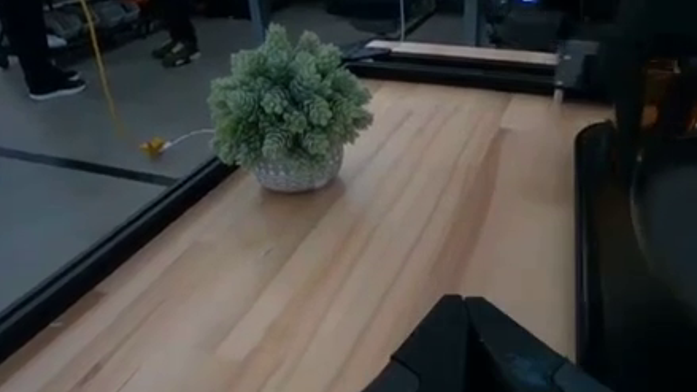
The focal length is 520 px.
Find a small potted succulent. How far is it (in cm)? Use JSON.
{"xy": [289, 99], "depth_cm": 42.6}
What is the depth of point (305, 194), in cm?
49.7
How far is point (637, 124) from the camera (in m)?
0.302
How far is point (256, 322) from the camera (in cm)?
36.0
